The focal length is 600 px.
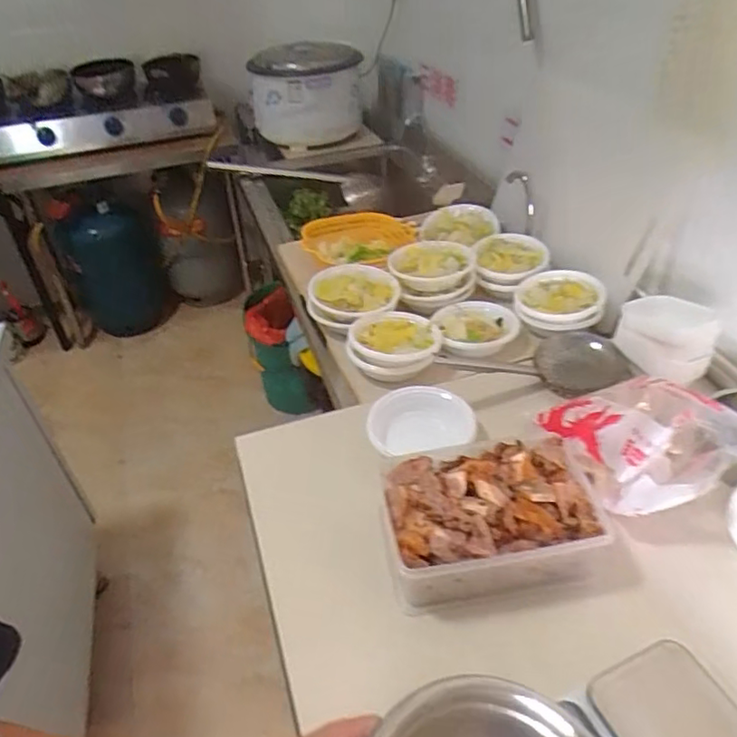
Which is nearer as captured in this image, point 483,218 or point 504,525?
point 504,525

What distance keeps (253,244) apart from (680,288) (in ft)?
5.56

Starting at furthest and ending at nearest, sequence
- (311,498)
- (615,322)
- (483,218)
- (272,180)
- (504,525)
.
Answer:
(272,180)
(483,218)
(615,322)
(311,498)
(504,525)

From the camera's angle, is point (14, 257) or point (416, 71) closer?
point (416, 71)

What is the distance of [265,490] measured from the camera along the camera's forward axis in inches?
33.36

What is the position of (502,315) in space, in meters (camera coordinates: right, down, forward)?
(0.242, -0.096, 1.088)

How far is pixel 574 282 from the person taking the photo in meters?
1.09

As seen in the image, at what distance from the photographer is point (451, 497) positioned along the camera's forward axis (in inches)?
27.99

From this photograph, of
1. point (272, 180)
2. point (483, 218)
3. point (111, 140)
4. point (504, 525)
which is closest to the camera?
point (504, 525)

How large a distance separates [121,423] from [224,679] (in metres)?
0.94

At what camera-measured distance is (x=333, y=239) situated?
4.577 ft

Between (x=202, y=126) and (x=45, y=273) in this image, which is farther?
(x=45, y=273)

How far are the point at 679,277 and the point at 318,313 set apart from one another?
65.0 cm

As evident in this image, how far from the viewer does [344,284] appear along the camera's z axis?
1.13m

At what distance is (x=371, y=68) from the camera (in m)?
1.84

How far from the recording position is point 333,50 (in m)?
1.75

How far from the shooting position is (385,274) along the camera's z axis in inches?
45.30

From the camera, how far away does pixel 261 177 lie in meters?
1.66

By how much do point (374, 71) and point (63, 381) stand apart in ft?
4.93

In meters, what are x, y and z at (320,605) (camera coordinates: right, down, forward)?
(-0.060, 0.293, 0.741)

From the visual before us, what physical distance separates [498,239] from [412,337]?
1.188ft

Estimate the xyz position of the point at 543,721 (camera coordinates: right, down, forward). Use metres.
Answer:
(0.146, 0.294, 0.499)

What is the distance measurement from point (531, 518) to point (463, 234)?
750 mm
